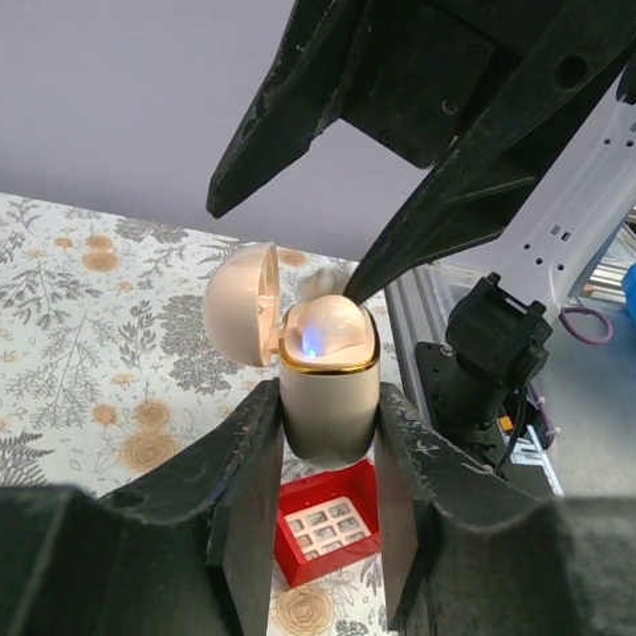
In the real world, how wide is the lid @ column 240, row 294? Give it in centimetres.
~1.7 centimetres.
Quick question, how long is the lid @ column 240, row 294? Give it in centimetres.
~2.6 centimetres.
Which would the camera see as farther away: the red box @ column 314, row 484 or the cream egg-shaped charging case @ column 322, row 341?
The red box.
